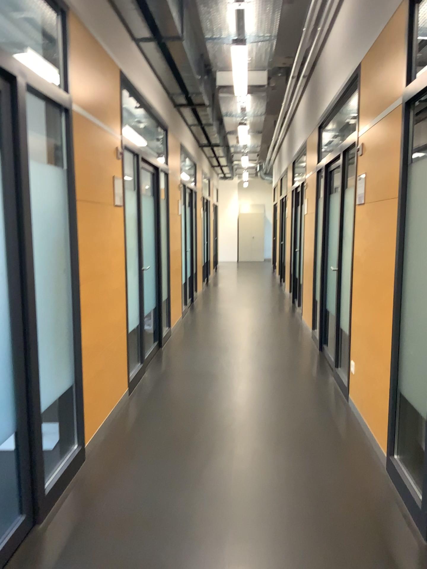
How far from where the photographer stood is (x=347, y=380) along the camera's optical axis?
3848 mm

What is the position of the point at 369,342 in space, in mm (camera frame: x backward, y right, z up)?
(-3123, 1017, -391)

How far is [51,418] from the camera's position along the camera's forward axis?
2.46 meters

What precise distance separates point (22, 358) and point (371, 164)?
7.72 feet

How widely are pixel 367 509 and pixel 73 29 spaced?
3005 mm

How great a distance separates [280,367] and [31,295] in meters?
3.12

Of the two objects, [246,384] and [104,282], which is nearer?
[104,282]

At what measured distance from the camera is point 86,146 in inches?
116

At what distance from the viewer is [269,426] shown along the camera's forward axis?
3.37 m

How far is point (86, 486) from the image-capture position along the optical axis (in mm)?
2627

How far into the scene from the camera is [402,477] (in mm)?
2514

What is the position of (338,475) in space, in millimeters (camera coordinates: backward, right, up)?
(-2701, 703, -1097)

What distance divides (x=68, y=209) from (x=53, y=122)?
1.55ft

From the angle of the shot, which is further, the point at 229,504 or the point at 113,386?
the point at 113,386

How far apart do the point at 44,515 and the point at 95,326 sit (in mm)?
1204

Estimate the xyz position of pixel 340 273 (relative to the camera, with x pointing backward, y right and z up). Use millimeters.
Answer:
(-4074, 1079, 81)

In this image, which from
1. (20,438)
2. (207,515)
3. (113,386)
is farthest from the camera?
(113,386)

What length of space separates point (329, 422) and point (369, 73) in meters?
2.43

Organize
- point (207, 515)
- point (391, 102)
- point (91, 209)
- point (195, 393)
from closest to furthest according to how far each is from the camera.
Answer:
point (207, 515) → point (391, 102) → point (91, 209) → point (195, 393)

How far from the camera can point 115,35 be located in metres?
3.41

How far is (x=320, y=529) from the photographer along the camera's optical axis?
223cm

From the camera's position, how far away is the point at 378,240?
2875 millimetres
